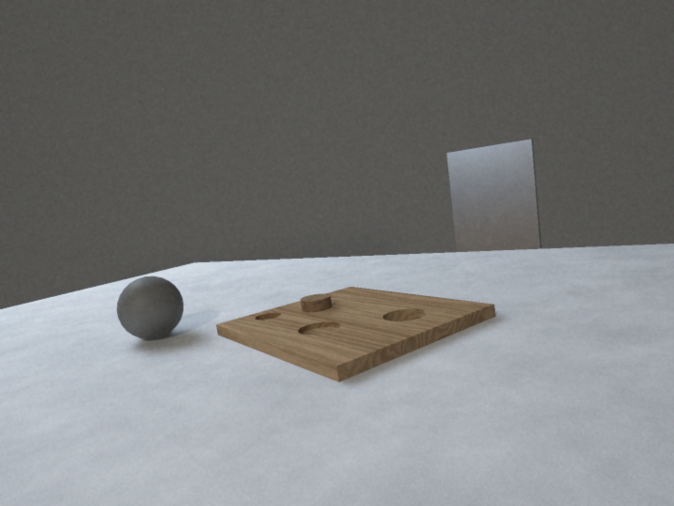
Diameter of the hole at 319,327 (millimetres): 39
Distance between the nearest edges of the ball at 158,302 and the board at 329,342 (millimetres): 45
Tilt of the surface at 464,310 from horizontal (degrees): 2
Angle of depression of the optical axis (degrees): 7
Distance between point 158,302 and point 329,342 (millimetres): 205
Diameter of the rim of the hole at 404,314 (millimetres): 41
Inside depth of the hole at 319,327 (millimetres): 5
